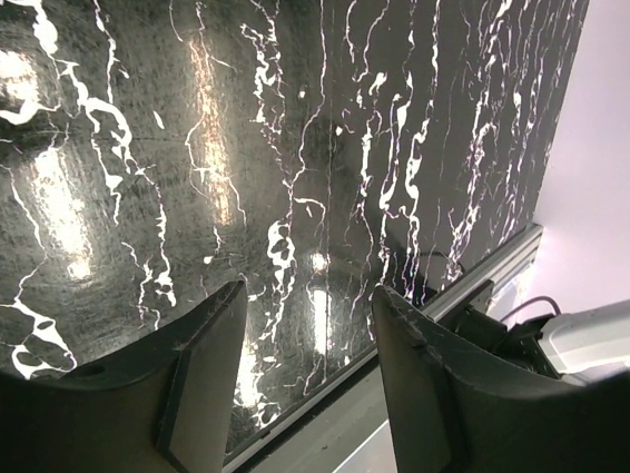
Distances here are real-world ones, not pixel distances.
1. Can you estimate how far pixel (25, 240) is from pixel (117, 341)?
Between pixel (117, 341) and pixel (25, 240), the distance is 8 centimetres.
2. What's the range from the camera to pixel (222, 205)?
Relative to the camera, pixel (222, 205) sits at a depth of 27 centimetres.
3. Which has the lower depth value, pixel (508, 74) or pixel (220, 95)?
Weighing pixel (508, 74) against pixel (220, 95) for camera distance, the nearer is pixel (220, 95).
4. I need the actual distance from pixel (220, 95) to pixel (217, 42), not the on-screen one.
The distance from pixel (220, 95) to pixel (217, 42) is 3 centimetres.
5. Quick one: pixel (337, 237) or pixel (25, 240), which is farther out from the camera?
Out of pixel (25, 240) and pixel (337, 237), the one further from the camera is pixel (337, 237).
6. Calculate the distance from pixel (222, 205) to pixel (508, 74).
As the crow flies, pixel (222, 205) to pixel (508, 74) is 39 centimetres.
